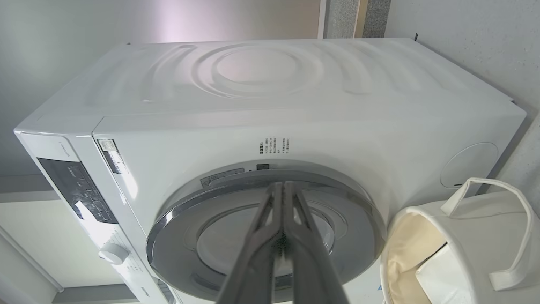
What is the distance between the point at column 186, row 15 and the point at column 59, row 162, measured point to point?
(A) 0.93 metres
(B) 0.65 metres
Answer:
A
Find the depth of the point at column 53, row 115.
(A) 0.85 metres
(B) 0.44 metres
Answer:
B
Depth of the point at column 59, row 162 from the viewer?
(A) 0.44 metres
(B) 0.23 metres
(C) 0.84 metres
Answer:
A
